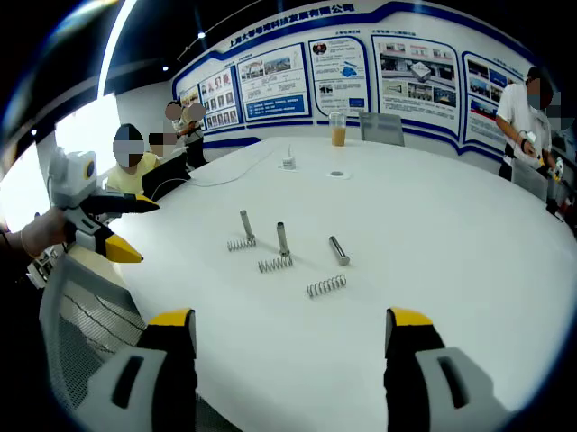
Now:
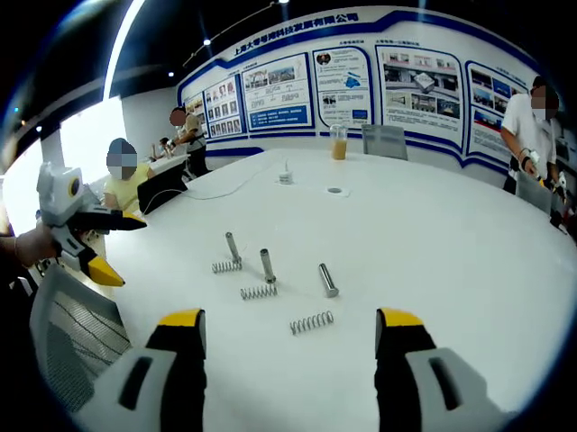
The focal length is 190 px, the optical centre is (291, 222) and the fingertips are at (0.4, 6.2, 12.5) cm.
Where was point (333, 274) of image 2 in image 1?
[342, 245]
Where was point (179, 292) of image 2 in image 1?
[194, 272]
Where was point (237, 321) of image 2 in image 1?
[255, 291]
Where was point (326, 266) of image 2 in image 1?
[336, 239]
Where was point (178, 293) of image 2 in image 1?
[193, 274]
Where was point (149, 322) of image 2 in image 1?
[164, 305]
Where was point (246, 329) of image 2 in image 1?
[265, 298]
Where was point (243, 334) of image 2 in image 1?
[262, 302]
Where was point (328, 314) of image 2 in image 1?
[342, 278]
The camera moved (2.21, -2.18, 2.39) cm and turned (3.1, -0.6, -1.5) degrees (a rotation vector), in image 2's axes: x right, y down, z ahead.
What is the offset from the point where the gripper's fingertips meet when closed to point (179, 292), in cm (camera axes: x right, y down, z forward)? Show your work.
Match in image 1: (194, 272)
Lens distortion: too large to triangulate
Depth ≈ 26.0 cm
Right of the camera ≈ -18.5 cm
Down from the camera ≈ 11.5 cm
Offset = (right, down, depth) − fingertips = (-18.5, 11.5, 26.0) − (0.4, 6.2, 12.5) = (-18.9, 5.3, 13.5) cm
Between the fingers? no
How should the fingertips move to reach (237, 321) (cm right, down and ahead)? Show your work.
Match in image 1: (255, 291)
Lens distortion: too large to triangulate
Depth ≈ 21.8 cm
Right of the camera ≈ -7.1 cm
Down from the camera ≈ 13.1 cm
Offset = (right, down, depth) − fingertips = (-7.1, 13.1, 21.8) − (0.4, 6.2, 12.5) = (-7.5, 6.9, 9.3) cm
Between the fingers? no
